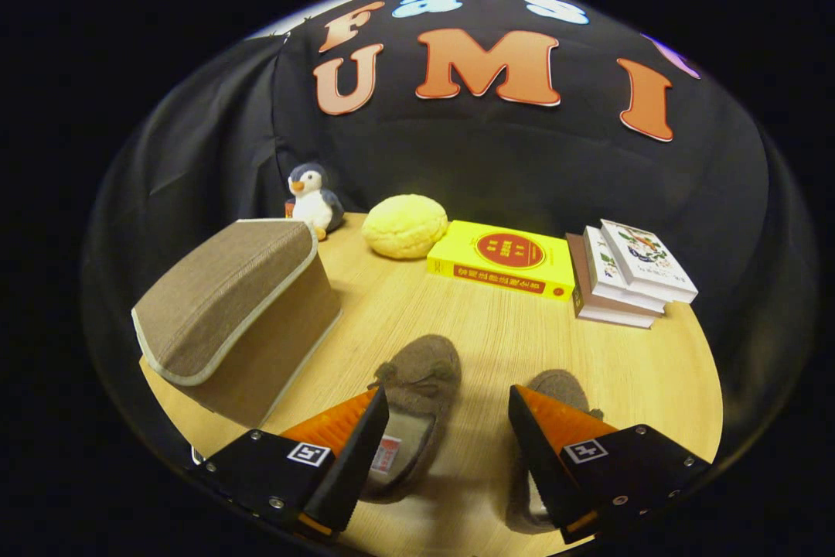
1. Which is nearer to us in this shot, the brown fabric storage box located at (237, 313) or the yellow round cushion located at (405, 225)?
the brown fabric storage box
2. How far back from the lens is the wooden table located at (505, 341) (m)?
0.350 meters
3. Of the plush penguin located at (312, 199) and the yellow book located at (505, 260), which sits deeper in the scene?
the plush penguin
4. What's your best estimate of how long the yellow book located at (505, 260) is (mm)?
270 millimeters
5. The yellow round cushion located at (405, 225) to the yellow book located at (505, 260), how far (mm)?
200 millimeters
